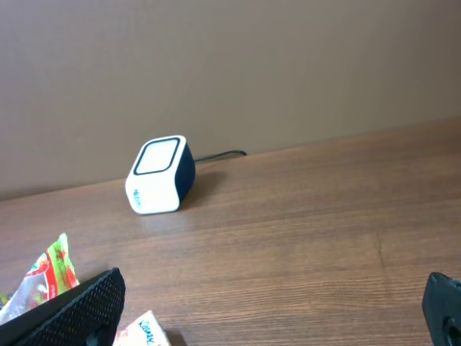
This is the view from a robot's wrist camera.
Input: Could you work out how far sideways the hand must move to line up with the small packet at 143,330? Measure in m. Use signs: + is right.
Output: -0.113
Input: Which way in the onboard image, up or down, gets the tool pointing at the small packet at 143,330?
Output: down
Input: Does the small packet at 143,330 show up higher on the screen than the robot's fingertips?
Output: no
